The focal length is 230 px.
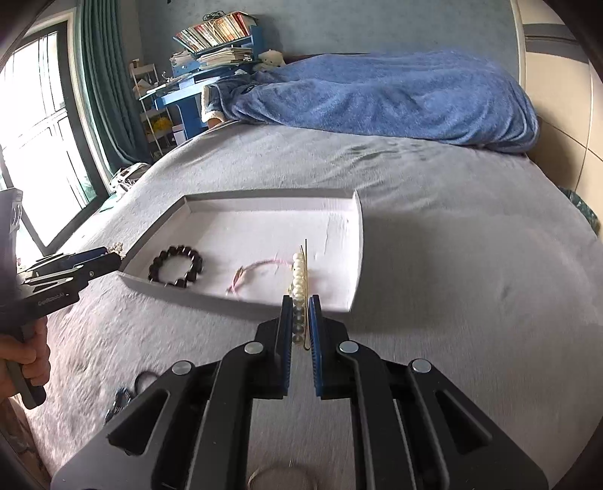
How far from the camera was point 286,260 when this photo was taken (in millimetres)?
267

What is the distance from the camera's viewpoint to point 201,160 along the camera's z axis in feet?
1.990

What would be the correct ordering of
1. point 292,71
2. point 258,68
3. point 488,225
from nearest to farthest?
1. point 488,225
2. point 292,71
3. point 258,68

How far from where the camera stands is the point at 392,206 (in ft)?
1.100

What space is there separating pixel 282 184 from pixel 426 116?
0.598 m

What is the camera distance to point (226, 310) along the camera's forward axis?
20.8 centimetres

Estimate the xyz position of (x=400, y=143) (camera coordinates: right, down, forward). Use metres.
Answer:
(0.301, -0.307, 0.589)

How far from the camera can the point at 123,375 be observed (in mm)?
163

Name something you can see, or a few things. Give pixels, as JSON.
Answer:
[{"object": "straight pearl hair pin", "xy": [299, 275]}, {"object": "black bead bracelet", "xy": [175, 266]}, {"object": "pink cord bracelet", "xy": [253, 273]}, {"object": "window", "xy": [34, 124]}]

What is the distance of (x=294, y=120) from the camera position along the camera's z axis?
2.628ft

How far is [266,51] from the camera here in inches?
46.61

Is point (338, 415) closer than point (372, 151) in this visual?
Yes

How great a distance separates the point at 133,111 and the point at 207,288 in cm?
214.4

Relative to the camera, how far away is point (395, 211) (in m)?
0.325

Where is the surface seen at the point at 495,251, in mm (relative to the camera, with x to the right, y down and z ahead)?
(272, 6, 234)

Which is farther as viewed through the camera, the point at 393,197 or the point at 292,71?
the point at 292,71

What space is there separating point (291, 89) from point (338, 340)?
97.3cm

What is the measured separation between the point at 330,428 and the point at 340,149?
56.4cm
